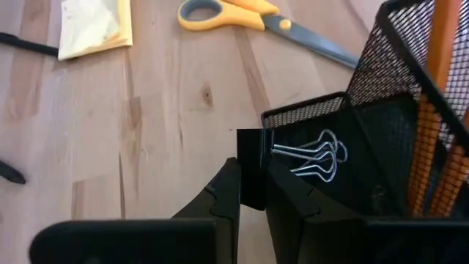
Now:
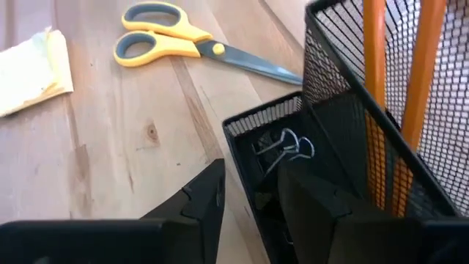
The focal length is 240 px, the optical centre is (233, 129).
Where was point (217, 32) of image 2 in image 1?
[284, 7]
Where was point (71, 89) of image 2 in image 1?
[130, 43]
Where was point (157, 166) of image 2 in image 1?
[208, 128]
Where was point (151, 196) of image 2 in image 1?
[199, 155]
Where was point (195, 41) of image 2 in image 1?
[261, 14]
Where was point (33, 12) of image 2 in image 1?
out of view
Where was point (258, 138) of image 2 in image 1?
moved
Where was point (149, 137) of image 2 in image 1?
[204, 100]
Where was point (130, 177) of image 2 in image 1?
[181, 134]
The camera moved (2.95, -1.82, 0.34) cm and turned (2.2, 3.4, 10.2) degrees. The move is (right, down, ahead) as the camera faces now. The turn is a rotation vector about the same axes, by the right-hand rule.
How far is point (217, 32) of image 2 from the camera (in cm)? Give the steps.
Match in image 1: (284, 7)
Lens distortion: small
Corrected for the turn = (284, 7) rotated by (-2.2, -3.4, -10.2) degrees = (248, 14)
Parallax in x = 248 - 217 = 31 px
Pixels from centre = 248 - 233 = 15 px
Depth = (focal length · move right - pixels from centre · move ahead) / parallax = (240 · 2.95 - 15 · 0.34) / 31 = (708 - 5.1) / 31 = 702.9 / 31 = 22.7 cm
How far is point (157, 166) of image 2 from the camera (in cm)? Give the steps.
Match in image 1: (208, 128)
Lens distortion: small
Corrected for the turn = (208, 128) rotated by (-2.2, -3.4, -10.2) degrees = (195, 143)
Parallax in x = 195 - 157 = 38 px
Pixels from centre = 195 - 233 = -38 px
Depth = (focal length · move right - pixels from centre · move ahead) / parallax = (240 · 2.95 - (-38) · 0.34) / 38 = (708 - (-12.92)) / 38 = 720.92 / 38 = 19.0 cm
